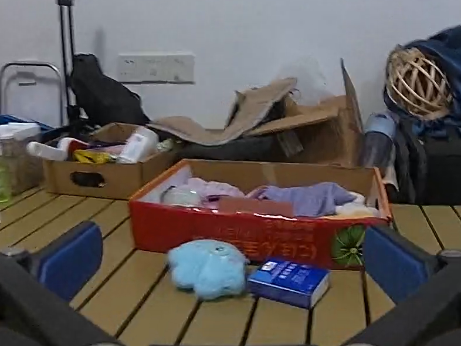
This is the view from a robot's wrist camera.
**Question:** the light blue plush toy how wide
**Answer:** Best guess: 0.086 m.

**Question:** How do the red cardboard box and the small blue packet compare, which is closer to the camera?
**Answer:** The small blue packet, by the look of it.

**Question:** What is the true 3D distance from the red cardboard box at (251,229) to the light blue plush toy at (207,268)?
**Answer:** My estimate is 0.079 m.

